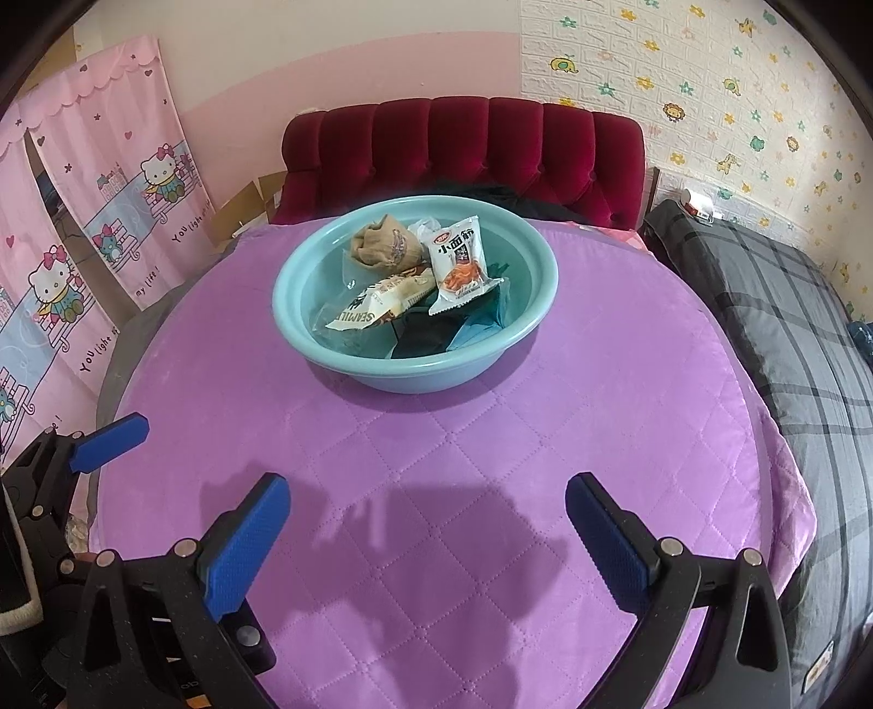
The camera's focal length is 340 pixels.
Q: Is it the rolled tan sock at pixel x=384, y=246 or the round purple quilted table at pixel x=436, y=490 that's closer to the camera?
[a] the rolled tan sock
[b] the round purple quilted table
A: b
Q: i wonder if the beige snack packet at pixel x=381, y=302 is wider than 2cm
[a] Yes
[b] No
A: a
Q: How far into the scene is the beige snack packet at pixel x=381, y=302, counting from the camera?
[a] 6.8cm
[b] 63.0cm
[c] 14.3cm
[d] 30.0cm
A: d
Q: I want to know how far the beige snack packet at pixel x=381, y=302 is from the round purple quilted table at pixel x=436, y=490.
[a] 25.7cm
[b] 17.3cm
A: b
